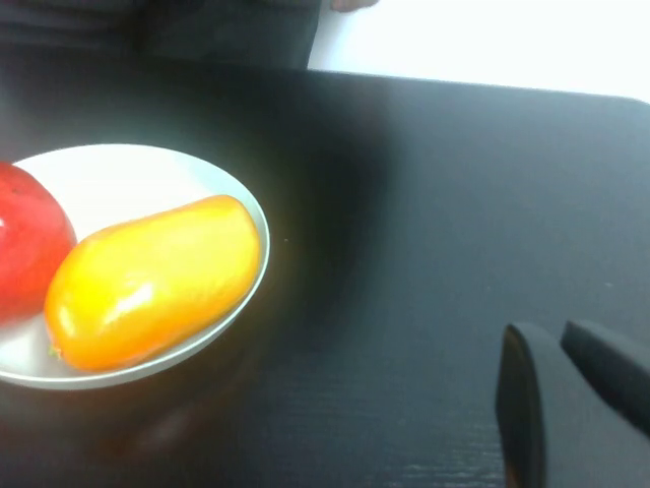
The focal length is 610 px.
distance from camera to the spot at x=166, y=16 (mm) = 550
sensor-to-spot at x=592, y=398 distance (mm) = 87
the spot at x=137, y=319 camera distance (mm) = 260
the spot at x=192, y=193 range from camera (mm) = 366
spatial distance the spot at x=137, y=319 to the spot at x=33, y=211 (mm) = 76
